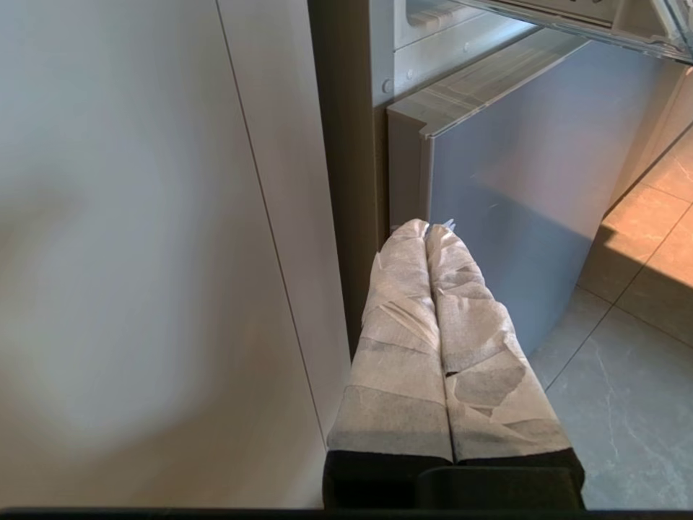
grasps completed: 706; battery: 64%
Prompt: Camera-to-tiled floor located at (679, 404) range? I need it in centimeters. Leave out the unit.
Response: 102.3

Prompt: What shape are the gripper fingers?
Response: Long and tapered, with rounded tips

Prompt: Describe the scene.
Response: A gripper with two fingers wrapped in pale tape points towards an open door or drawer front, which looks like part of a fridge or cabinet. A large, smooth pale panel fills the left side. Sunlight falls across part of the tiled floor on the right.

Prompt: Between pixel (586, 230) and pixel (637, 113), which is at greater depth?
Response: pixel (586, 230)

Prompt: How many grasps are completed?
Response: 706 grasps

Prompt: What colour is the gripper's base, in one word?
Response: Black

